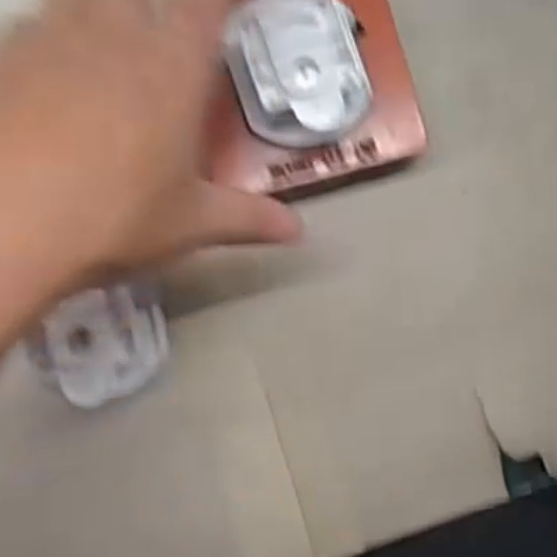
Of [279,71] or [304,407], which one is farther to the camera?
[304,407]

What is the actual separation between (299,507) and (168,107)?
0.20 meters

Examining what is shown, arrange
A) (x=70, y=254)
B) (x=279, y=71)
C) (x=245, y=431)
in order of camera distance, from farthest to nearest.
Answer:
(x=245, y=431)
(x=279, y=71)
(x=70, y=254)

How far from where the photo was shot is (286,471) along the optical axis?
1.234 feet

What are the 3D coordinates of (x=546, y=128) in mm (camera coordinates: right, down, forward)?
(136, -76, 396)

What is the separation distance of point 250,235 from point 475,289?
0.13 metres

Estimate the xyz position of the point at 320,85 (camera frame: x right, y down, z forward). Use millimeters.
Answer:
(18, -82, 341)

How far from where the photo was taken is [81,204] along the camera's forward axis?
0.24 meters

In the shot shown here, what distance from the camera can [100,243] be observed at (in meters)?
0.25

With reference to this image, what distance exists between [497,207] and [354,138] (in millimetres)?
85

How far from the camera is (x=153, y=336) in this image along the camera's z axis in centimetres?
36.1

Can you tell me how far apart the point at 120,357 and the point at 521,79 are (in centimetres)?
23.7

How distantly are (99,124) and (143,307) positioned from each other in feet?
0.41

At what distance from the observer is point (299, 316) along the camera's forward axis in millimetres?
386

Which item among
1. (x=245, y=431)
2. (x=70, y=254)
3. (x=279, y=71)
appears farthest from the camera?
(x=245, y=431)

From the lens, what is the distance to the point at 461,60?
1.323 feet

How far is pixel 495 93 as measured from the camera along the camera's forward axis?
0.40 m

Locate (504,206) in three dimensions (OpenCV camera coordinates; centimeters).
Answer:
(11.4, -3.6, 39.5)

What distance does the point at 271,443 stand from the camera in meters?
0.38

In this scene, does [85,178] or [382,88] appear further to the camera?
[382,88]

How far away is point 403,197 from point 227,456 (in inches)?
5.87

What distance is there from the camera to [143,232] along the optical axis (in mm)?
259

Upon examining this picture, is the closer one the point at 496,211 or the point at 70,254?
the point at 70,254
